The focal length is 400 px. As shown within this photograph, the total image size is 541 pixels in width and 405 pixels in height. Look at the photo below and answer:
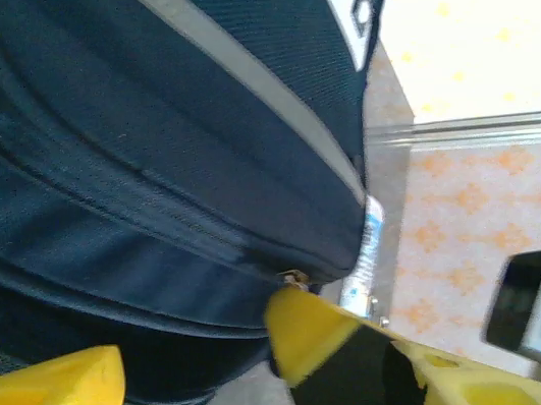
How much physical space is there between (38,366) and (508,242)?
28.45 inches

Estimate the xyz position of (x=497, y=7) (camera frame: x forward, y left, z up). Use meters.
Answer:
(0.513, -0.279, 0.240)

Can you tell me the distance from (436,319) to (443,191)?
22.9 centimetres

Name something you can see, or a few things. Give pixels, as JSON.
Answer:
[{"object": "bag", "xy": [132, 154]}]

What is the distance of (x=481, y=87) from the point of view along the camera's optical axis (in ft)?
2.15

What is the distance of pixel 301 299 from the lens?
0.527ft

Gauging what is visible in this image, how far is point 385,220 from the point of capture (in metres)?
0.62

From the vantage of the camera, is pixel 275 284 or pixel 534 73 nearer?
pixel 275 284

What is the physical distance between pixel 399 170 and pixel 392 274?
17.2 centimetres

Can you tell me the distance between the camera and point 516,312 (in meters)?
0.16

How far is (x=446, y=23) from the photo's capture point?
550 millimetres

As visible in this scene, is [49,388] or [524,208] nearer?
[49,388]

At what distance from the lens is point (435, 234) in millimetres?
725

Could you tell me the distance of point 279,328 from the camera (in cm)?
15.7

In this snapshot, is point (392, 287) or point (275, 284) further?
point (392, 287)

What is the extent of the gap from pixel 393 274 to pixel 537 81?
35.9 cm

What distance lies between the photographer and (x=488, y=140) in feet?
2.38

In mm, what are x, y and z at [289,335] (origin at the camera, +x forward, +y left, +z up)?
(152, -7, -51)
